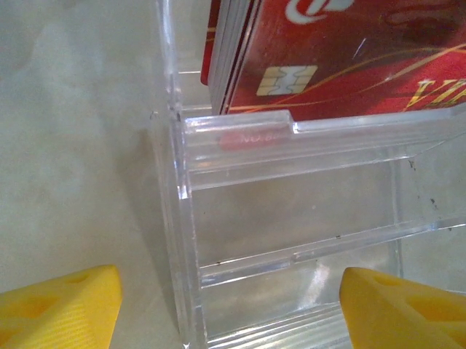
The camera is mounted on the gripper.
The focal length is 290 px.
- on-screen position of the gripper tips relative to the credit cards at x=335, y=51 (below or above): Below
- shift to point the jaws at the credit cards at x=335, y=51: Right 0.02 meters; up 0.07 meters
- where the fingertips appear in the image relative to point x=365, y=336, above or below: Above
